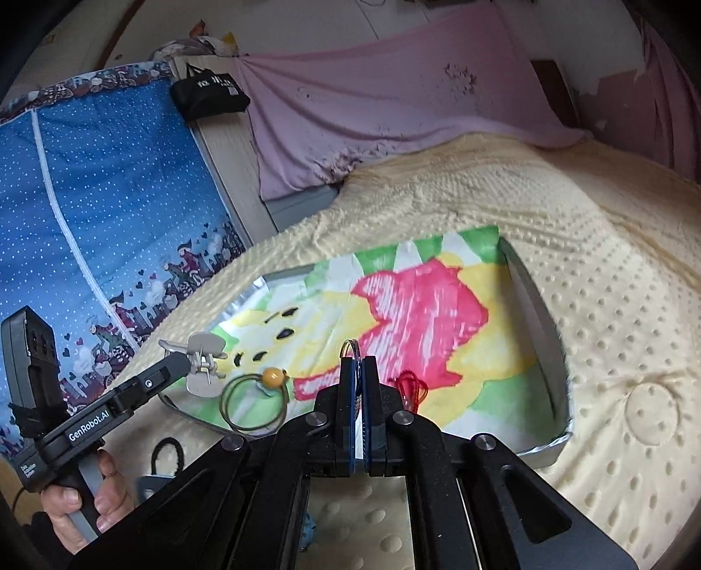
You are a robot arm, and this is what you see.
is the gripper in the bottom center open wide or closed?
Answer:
Closed, or nearly so
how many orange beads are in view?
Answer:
There is one orange bead.
What's the camera depth reading for the clip at (204, 364) (centimeters)?
Answer:
18.9 cm
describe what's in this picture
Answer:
Two black grippers, one held by a hand at the left, work over a shallow painted box holding a few hair accessories on a cream dimpled bedspread, with a blue snowy-patterned curtain and a pink cloth behind.
Is the orange bead at (273, 378) nearer to the camera than the surface at (500, 470), or the other way round?
Answer:
the surface at (500, 470)
